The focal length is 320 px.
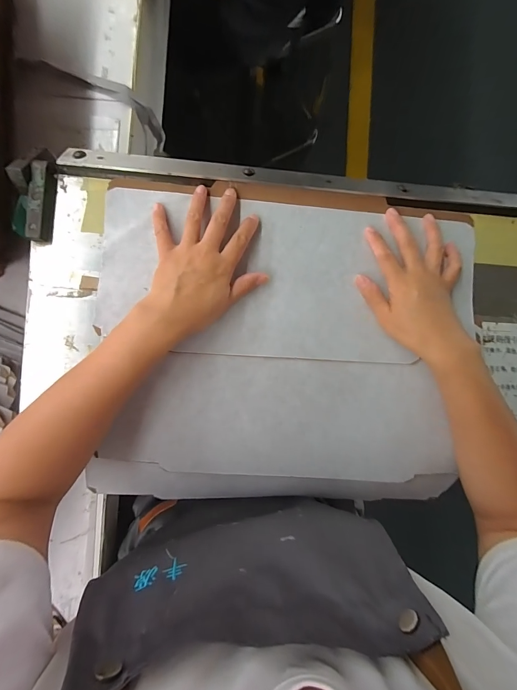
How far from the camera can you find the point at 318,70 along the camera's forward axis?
96.3 cm

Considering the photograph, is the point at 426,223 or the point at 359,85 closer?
the point at 426,223

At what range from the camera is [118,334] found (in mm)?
282

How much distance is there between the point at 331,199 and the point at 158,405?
30.7cm

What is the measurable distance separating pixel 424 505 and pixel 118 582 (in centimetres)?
43.1

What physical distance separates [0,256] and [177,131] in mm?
651

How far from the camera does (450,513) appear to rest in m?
0.446

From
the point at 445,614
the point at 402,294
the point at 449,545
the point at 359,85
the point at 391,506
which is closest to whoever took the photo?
the point at 445,614

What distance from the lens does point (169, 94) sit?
774mm

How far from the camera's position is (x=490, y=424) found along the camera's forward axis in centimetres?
32.0

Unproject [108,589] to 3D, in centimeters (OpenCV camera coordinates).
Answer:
(-10.9, 17.8, 23.0)

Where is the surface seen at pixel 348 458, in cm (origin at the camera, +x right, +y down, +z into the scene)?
(10.2, 12.9, 35.7)

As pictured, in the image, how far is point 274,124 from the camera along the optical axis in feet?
3.586

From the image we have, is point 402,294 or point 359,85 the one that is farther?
point 359,85

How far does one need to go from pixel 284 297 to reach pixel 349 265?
8.7 cm

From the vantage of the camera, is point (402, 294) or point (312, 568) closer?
point (312, 568)

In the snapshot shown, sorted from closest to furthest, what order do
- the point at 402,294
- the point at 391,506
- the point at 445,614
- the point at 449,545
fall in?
the point at 445,614, the point at 402,294, the point at 449,545, the point at 391,506

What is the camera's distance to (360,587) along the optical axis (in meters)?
0.241

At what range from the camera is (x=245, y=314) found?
353mm

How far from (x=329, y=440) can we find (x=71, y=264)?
0.340 m

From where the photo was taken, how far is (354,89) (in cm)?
118.4

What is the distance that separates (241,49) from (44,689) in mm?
1047

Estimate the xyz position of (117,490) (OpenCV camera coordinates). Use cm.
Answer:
(-16.2, 16.6, 36.1)
